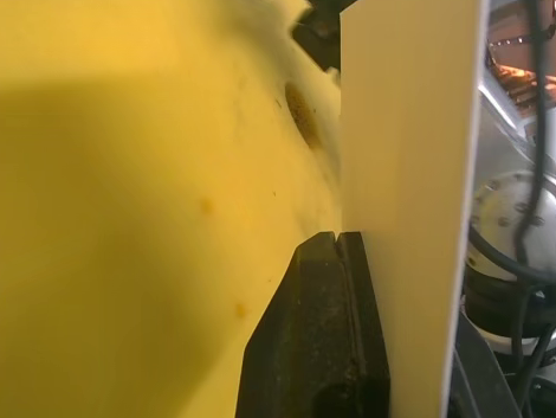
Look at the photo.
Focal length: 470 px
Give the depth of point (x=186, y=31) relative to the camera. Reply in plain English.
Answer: The distance from the camera to point (x=186, y=31) comes out to 187 millimetres.
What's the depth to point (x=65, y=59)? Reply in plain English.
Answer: The z-distance from the camera to point (x=65, y=59) is 123 millimetres.
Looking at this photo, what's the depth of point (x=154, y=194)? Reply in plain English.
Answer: The distance from the camera to point (x=154, y=194) is 136 millimetres.
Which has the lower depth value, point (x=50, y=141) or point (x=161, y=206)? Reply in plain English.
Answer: Between point (x=50, y=141) and point (x=161, y=206), the one that comes first in depth is point (x=50, y=141).
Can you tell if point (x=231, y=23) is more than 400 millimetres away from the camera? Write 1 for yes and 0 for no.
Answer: 0
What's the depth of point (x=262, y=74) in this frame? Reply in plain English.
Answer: Along the camera's viewing axis, point (x=262, y=74) is 245 millimetres out.
